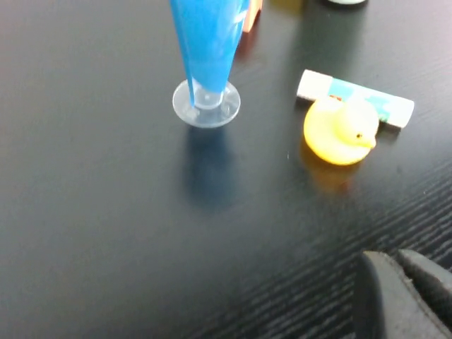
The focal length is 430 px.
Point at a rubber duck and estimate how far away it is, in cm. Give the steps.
Position in the image: (340, 130)
Edges: (303, 130), (375, 132)
Apparent size = √((375 - 303)² + (132 - 130)²) = 72 px
True size ≈ 5.0 cm
Distance from the camera = focal length × true size / apparent size = 430 × 5.0 / 72 = 29.9 cm
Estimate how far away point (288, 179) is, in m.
0.299
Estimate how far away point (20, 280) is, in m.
0.247
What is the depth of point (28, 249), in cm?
25.8
